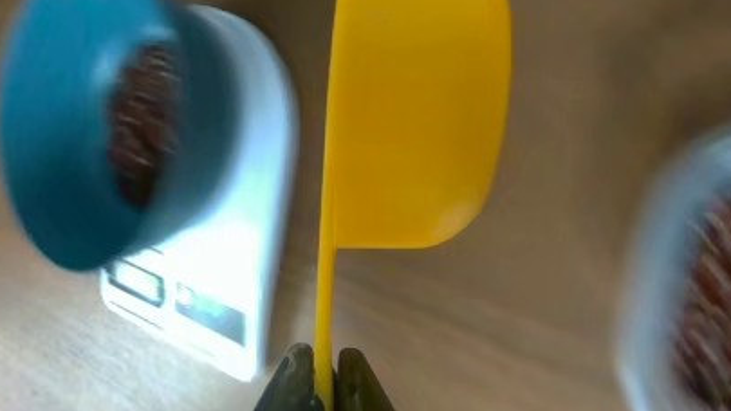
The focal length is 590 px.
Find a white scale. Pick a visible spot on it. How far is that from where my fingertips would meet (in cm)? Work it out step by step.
Where the fingertips would meet: at (331, 375), depth ≈ 9.5 cm
White scale: at (190, 287), depth ≈ 37.9 cm
Forward = object depth - fingertip depth = 37.9 - 9.5 = 28.4 cm
Right of the fingertips ≈ -9.2 cm
Down from the fingertips ≈ 4.7 cm
Straight-line distance = √(forward² + right² + down²) = √(28.4² + (-9.2)² + 4.7²) = 30.2 cm
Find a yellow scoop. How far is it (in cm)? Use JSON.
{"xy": [419, 60], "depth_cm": 10.1}
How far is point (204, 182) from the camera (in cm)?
29.8
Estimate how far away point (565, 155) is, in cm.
26.8
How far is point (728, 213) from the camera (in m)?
0.191
